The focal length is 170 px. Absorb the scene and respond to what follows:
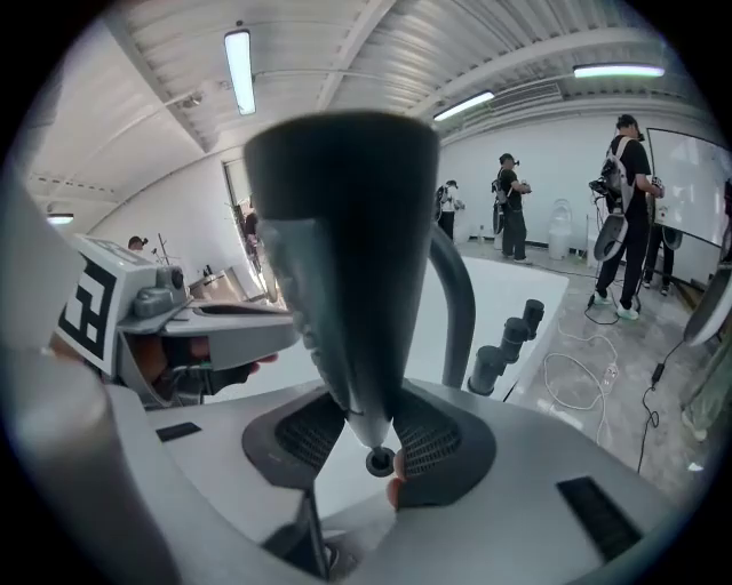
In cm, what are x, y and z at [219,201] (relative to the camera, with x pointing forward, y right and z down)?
(204.4, -241.0, -148.5)

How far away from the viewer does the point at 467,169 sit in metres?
3.14

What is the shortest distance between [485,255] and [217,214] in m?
4.58

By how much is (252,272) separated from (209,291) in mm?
778

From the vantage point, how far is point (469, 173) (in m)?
3.14

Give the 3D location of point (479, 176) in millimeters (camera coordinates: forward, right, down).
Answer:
(2964, 2424, -2584)

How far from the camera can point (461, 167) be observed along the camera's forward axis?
3233 millimetres

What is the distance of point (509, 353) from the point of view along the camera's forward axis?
0.27m

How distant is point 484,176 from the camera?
2877mm

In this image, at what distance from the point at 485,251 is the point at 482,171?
6.140 feet

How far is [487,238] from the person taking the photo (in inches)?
134.62

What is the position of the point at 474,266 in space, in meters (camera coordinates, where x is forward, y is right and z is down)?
(0.874, 0.587, -0.153)

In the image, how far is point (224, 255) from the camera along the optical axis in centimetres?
232.1

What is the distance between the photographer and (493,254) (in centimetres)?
267.1

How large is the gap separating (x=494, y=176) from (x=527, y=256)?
6.178ft

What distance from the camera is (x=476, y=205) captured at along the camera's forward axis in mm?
3341

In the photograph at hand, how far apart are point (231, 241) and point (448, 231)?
4.26m
